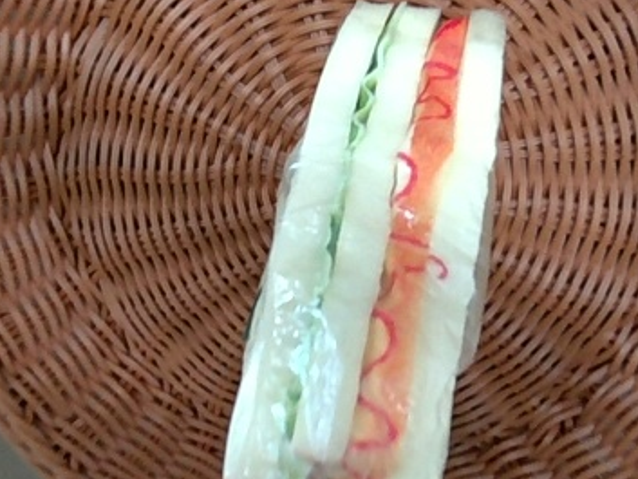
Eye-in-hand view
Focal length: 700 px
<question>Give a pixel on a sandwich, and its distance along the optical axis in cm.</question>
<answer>x=371, y=288, 16.7 cm</answer>
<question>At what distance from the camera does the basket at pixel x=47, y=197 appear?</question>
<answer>26.1 cm.</answer>
